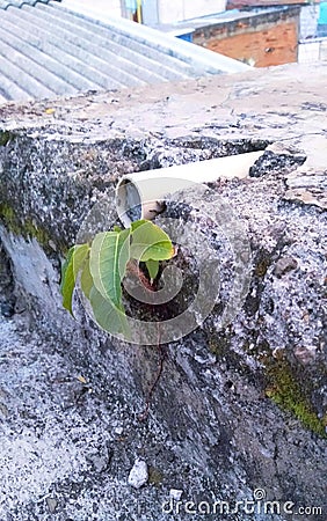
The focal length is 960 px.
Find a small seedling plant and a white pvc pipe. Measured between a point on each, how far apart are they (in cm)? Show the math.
Small seedling plant: pixel (113, 269), depth ≈ 92.3 cm
White pvc pipe: pixel (172, 181), depth ≈ 99.3 cm
Offset across the image ≈ 10.7 cm
Depth offset = 99.3 - 92.3 = 7.0 cm
Total distance = √(offset across the image² + depth offset²) = √(10.7² + 7.0²) = 12.8 cm
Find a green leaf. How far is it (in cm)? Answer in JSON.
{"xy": [109, 263], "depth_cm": 92.7}
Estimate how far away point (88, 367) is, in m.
1.24
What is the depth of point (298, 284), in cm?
85.6
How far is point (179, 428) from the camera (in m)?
1.06
